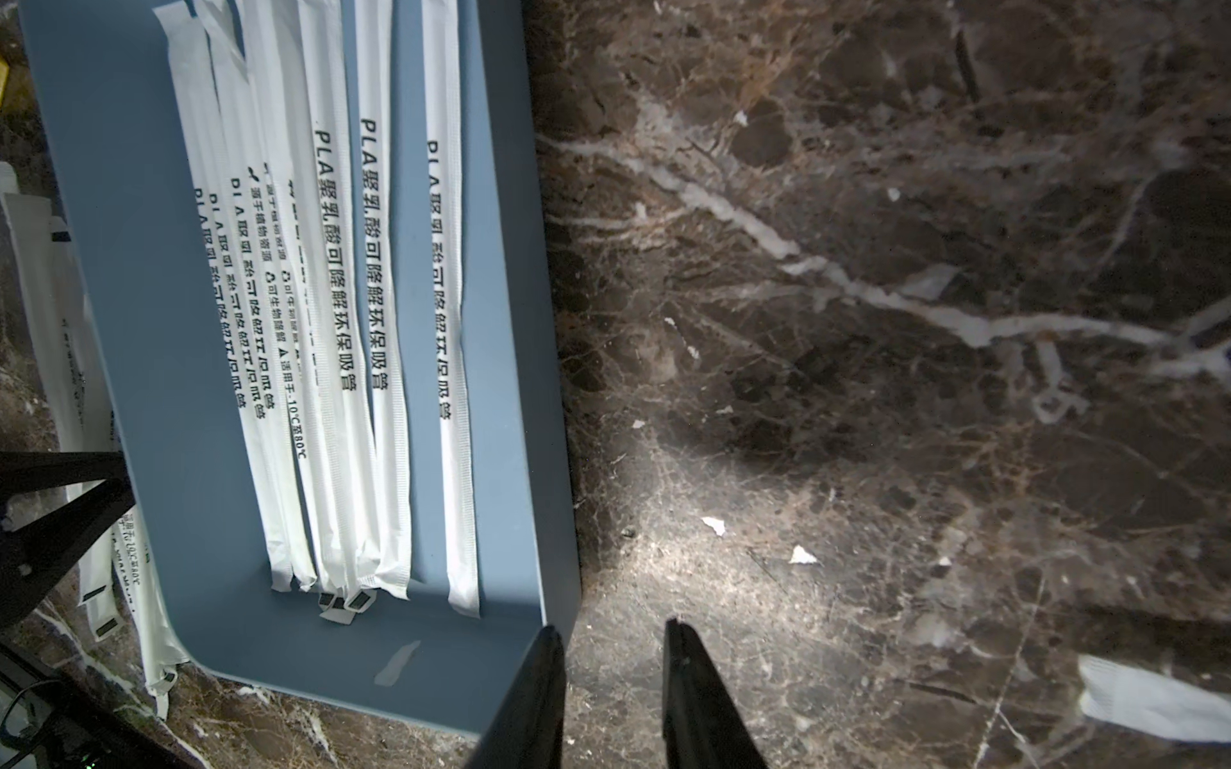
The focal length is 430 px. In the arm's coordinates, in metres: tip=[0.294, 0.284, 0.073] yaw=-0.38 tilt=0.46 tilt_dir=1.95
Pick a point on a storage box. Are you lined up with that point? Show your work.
Storage box: pixel (254, 634)
Where the gripper would land: (668, 526)
Gap right in the picture ≈ -0.183 m
Gap up in the picture ≈ -0.065 m
Picture right, in the arm's axes = (cos(yaw), sin(yaw)) = (cos(-0.38), sin(-0.38)) = (0.929, -0.371)
Picture up, in the arm's axes = (-sin(yaw), cos(yaw)) = (0.371, 0.929)
Move = gap right × picture right + gap up × picture up = -0.183 × (0.929, -0.371) + (-0.065) × (0.371, 0.929) = (-0.194, 0.008) m
Goal = tip + move = (0.294, 0.284) + (-0.194, 0.008) = (0.100, 0.292) m
Length of the move = √((-0.194)² + 0.008²) = 0.194 m
Lined up (within 0.02 m)? 0.194 ≥ 0.02, so no
